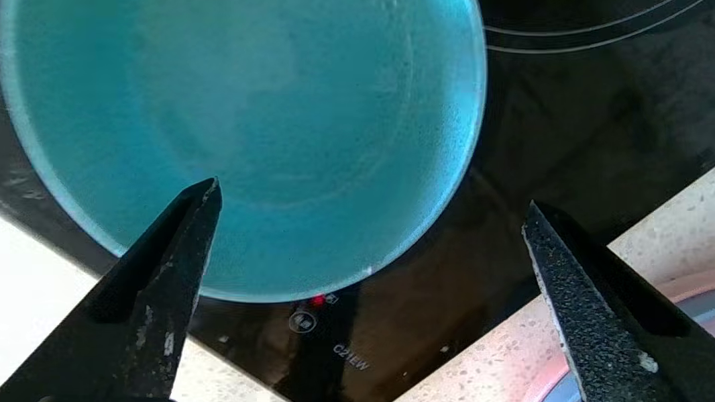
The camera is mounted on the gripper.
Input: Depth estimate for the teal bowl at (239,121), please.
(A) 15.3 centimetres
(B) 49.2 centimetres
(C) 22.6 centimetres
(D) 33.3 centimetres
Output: A
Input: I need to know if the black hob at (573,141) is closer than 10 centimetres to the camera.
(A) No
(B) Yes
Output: A
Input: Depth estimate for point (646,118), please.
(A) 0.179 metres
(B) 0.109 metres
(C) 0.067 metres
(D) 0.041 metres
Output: A
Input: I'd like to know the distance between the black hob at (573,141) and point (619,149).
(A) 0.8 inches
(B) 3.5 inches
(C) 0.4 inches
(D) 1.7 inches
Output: A
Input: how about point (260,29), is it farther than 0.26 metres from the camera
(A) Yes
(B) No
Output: B
